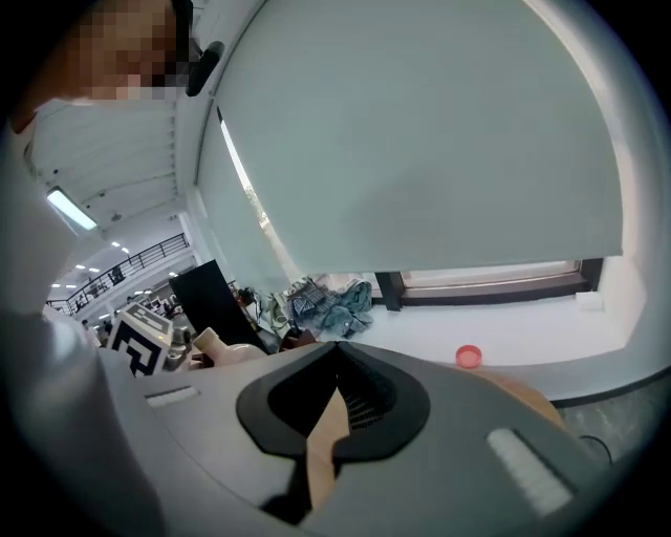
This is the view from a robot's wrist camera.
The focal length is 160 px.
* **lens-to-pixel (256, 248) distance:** 139.9 cm
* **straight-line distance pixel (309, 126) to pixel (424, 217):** 60.9 cm
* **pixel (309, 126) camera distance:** 55.5 cm
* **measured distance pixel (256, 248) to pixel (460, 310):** 158.8 cm
